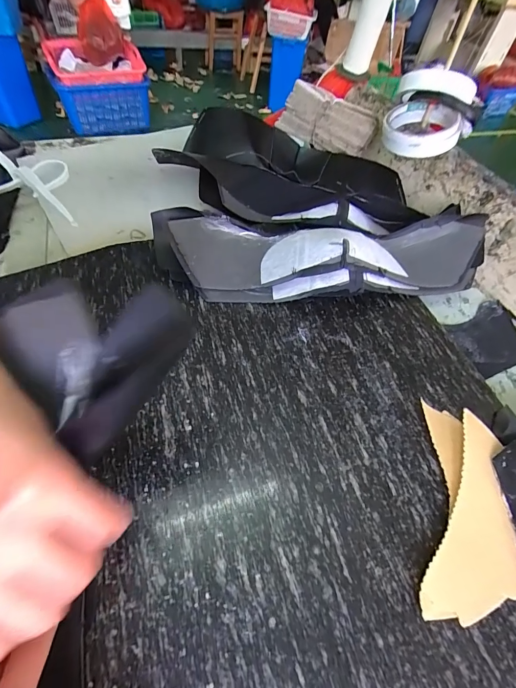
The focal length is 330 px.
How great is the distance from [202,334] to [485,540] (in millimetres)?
247

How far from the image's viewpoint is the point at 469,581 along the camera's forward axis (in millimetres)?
192

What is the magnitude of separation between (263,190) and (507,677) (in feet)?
1.556

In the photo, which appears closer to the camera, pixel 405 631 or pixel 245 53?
pixel 405 631

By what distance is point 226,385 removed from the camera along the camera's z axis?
26.2cm

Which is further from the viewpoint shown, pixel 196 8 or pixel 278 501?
pixel 196 8

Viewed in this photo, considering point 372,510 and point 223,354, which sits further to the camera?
point 223,354

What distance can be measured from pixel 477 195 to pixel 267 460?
1.243 feet

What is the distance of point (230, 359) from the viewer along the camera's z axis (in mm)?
277

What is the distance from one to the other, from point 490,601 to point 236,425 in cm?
18.4

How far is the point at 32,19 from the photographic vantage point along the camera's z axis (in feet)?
6.060

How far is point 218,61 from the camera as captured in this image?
1816mm

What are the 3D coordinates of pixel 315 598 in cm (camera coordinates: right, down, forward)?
(3.3, 14.6, 18.7)

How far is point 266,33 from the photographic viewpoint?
4.949ft

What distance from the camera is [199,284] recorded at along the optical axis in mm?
307

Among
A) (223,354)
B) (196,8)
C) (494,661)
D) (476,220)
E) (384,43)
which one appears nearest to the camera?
(494,661)

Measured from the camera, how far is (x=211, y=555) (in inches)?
7.71

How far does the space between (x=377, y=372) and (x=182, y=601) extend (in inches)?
8.25

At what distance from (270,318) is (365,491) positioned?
16.2 cm

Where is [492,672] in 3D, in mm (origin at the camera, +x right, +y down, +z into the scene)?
(125, 175, 174)

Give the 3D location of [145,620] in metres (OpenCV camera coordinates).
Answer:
(-0.061, 0.150, 0.177)

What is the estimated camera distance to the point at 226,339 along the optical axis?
0.288m

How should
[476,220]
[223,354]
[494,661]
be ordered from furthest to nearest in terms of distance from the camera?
[476,220] → [223,354] → [494,661]
